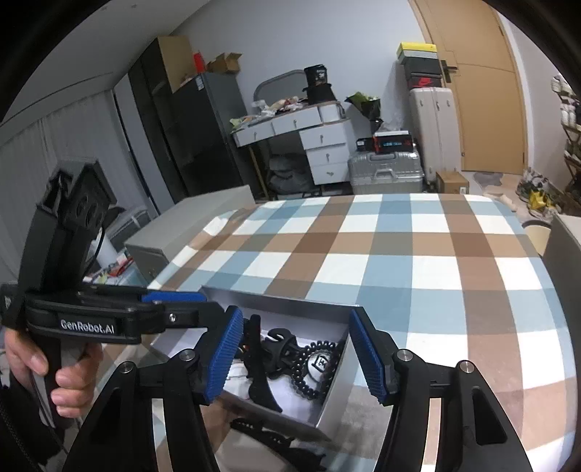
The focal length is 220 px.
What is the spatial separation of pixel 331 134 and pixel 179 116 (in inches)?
61.67

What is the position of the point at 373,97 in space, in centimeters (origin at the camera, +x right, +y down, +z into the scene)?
(60.1, -122.7, 138.4)

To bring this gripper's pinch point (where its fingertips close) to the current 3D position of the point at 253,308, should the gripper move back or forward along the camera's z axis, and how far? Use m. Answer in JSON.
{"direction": "forward", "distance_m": 0.097}

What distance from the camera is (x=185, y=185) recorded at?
2.385 m

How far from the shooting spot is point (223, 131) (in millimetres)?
1726

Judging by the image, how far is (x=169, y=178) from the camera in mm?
2417

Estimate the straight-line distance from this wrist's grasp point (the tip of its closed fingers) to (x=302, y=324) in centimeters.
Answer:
8.1

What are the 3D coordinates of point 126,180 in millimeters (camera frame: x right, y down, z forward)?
(-2513, -1053, 2466)

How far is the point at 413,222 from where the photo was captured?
347 mm

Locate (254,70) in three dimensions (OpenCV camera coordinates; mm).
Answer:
(-425, -1813, 1659)

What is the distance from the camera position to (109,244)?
0.952 meters

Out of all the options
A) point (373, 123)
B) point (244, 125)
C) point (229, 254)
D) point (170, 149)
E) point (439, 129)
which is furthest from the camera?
point (170, 149)

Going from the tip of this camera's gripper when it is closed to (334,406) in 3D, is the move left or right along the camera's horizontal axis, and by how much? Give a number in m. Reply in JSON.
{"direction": "right", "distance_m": 0.023}

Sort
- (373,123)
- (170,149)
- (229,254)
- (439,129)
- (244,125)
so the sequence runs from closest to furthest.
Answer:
(229,254)
(439,129)
(373,123)
(244,125)
(170,149)

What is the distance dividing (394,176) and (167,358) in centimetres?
139.4

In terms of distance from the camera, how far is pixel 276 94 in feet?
5.625

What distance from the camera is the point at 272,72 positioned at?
1.619 metres

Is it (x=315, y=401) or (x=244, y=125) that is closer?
(x=315, y=401)

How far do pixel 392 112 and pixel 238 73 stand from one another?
1.583 meters

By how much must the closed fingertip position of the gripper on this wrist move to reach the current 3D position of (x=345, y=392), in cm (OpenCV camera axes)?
(3.6, 7.0, 1.6)

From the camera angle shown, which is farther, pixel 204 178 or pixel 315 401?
pixel 204 178

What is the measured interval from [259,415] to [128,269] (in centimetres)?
97.6

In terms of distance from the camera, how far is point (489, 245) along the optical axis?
240mm

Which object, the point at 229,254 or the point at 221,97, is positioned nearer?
the point at 229,254

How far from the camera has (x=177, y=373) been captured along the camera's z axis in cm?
6.3

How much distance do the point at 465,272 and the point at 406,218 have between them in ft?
0.545

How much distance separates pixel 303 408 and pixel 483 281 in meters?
0.245
